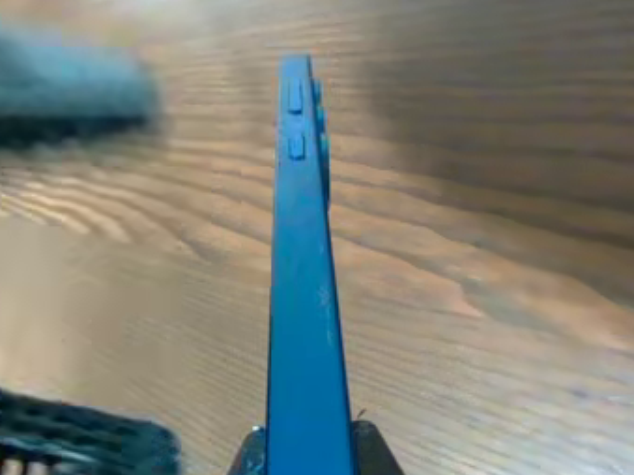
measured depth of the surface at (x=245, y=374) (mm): 286
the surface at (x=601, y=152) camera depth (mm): 205
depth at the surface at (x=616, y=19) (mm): 213
